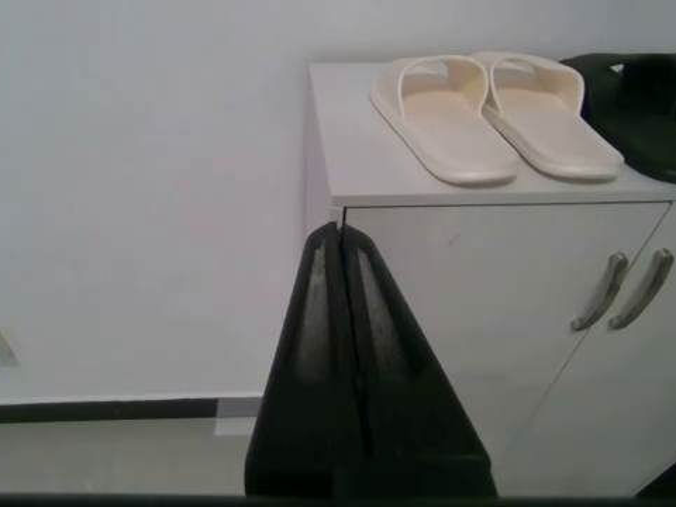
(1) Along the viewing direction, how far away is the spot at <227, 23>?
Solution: I'd estimate 43.9 cm.
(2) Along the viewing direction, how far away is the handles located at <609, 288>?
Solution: I'd estimate 36.0 cm.
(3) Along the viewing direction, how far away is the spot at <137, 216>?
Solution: I'd estimate 55.3 cm.
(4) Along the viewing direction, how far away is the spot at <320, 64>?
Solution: I'd estimate 46.2 cm.
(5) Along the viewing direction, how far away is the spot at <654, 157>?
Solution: I'd estimate 32.2 cm.
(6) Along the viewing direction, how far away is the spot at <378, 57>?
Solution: I'd estimate 48.3 cm.
